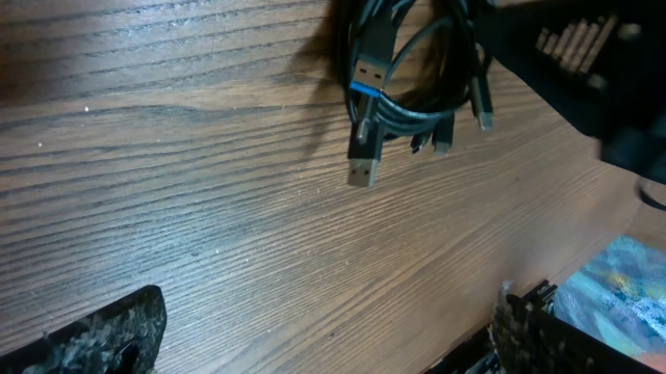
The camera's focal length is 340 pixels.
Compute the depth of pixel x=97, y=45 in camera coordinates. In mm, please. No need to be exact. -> 116
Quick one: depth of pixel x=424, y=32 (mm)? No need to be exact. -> 193
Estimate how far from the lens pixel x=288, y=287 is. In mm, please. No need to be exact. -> 218
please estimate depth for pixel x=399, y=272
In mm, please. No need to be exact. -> 287
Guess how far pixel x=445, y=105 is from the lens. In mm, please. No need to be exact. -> 196
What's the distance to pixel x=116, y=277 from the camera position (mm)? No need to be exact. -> 152
